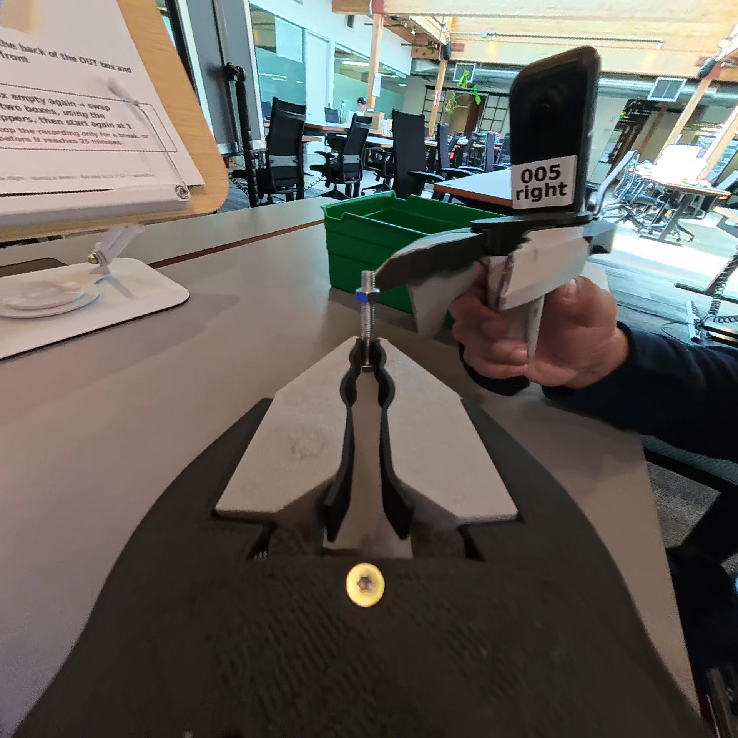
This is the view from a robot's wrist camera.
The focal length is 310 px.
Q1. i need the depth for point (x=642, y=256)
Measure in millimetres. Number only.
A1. 3957

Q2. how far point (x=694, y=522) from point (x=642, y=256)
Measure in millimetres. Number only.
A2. 4226

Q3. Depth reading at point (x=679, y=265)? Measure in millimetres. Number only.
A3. 3767

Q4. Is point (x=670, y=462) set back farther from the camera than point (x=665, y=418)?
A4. Yes

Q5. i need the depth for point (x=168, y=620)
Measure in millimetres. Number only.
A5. 46

